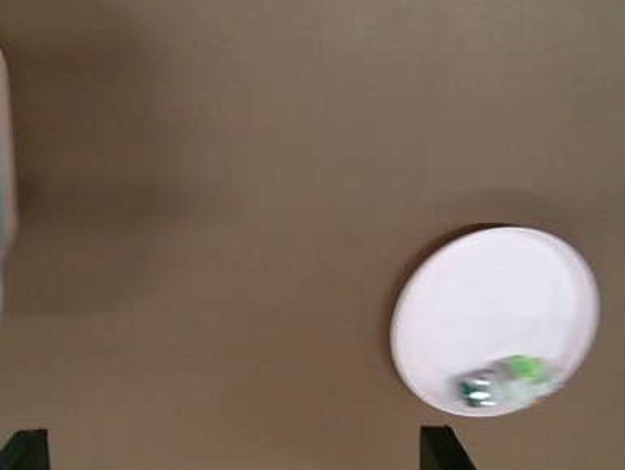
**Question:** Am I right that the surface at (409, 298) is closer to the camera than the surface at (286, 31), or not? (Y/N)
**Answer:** N

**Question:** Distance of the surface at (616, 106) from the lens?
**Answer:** ~53.5 cm

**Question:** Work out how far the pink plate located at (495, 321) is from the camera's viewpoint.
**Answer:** ~58.2 cm

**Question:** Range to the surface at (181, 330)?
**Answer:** ~54.2 cm

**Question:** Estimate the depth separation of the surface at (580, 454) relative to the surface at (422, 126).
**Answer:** ~13.8 cm

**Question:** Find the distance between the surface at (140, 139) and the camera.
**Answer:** ~48.2 cm

